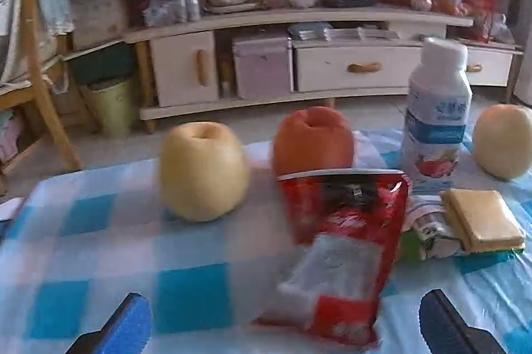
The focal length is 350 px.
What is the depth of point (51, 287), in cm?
22.8
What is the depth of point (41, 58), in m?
0.944
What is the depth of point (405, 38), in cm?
127.8
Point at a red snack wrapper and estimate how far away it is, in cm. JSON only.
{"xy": [346, 215], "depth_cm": 20.1}
